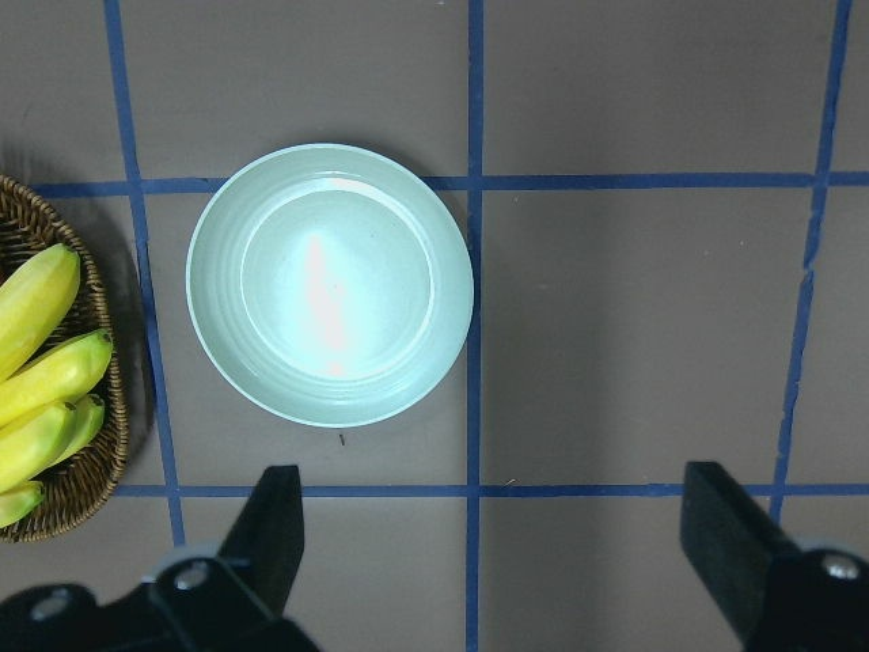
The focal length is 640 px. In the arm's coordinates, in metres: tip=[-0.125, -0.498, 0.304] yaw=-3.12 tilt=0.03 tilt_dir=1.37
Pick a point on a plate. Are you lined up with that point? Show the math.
Plate: pixel (330, 277)
Going straight down, the gripper lands at: (473, 284)
Offset right in the picture ≈ -0.101 m
Offset up in the picture ≈ 0.003 m
Picture right, in the arm's axes = (cos(yaw), sin(yaw)) = (cos(-3.12), sin(-3.12)) = (-1.000, -0.022)
Picture up, in the arm's axes = (-sin(yaw), cos(yaw)) = (0.022, -1.000)
Move = offset right · picture right + offset up · picture up = -0.101 · (-1.000, -0.022) + 0.003 · (0.022, -1.000) = (0.101, -0.001) m
New position = tip + move = (-0.125, -0.498) + (0.101, -0.001) = (-0.024, -0.499) m
Distance to move = √(0.101² + (-0.001)²) = 0.101 m
Lined up (within 0.02 m)? 0.101 ≥ 0.02, so no
